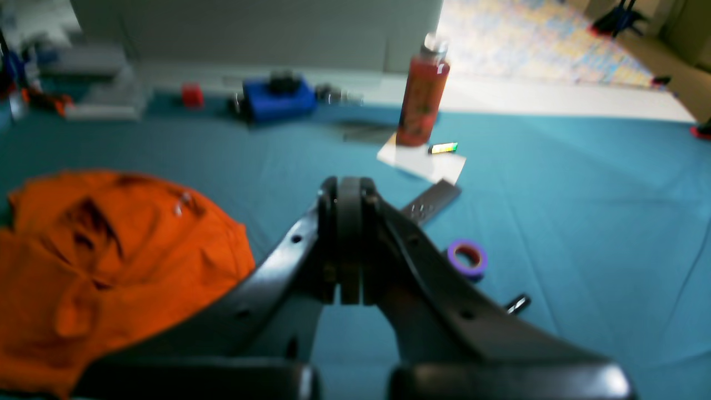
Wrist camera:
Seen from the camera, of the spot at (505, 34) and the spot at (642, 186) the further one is the spot at (505, 34).
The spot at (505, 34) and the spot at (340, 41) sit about 0.555 m from each other.
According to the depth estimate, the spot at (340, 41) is 0.679 m from the camera.
